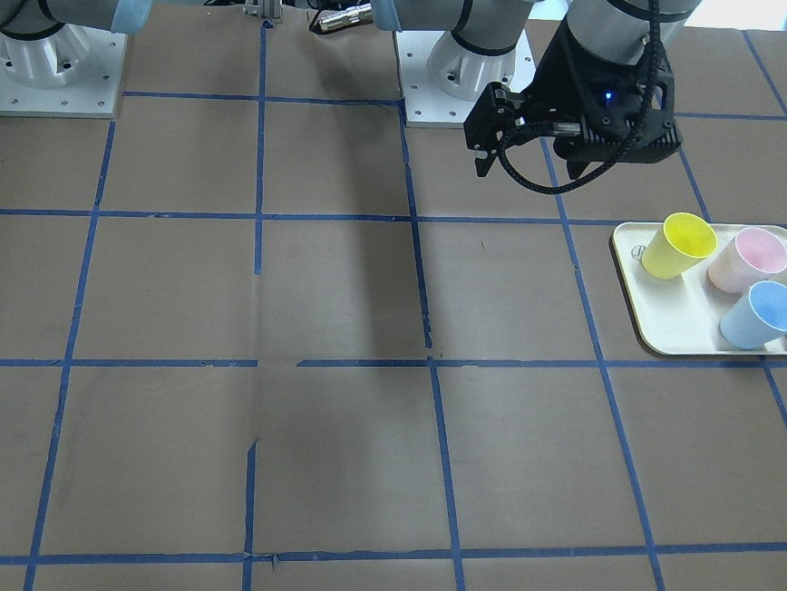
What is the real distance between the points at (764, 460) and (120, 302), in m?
0.886
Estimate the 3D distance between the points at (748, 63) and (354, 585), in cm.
118.8
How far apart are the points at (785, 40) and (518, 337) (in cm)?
89.8
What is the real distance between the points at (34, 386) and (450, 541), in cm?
55.7
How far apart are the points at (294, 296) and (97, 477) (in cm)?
34.8
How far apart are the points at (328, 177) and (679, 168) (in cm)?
58.8
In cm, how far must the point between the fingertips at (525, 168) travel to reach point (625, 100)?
17.3
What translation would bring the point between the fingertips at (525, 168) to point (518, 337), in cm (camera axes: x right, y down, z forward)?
8.4, 19.5, 27.3
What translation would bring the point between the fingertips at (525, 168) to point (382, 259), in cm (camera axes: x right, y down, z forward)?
-10.2, 8.4, 32.2
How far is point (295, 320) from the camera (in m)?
0.883
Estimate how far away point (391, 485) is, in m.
0.779
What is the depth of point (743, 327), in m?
0.862
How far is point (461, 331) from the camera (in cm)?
89.2
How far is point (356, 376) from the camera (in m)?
0.849
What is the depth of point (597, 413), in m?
0.839
